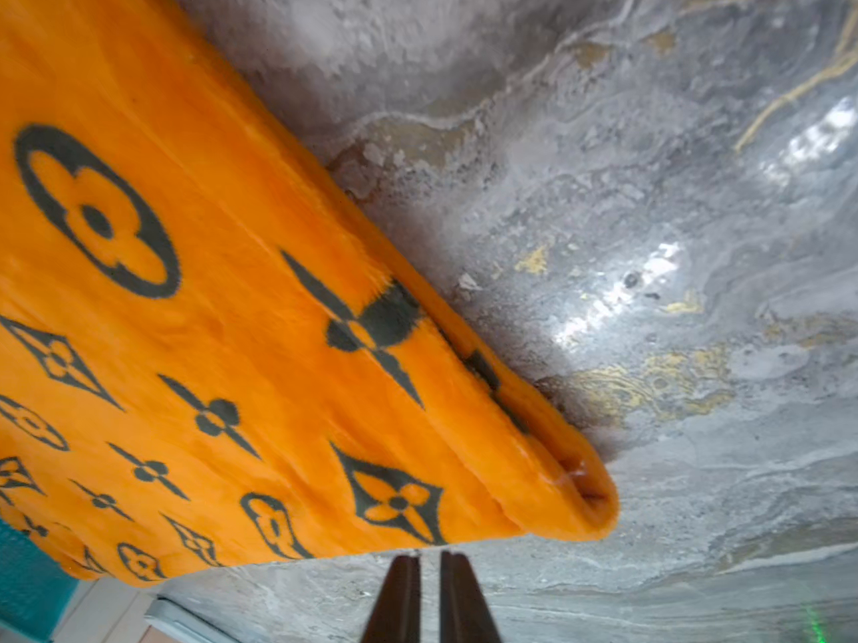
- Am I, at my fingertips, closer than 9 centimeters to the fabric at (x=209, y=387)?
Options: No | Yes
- No
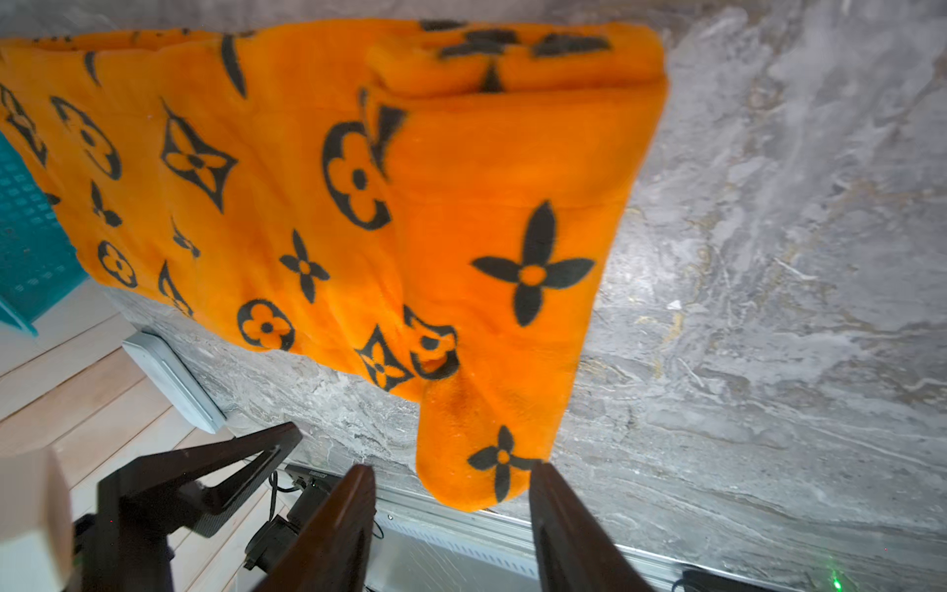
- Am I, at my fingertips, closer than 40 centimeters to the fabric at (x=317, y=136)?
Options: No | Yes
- Yes
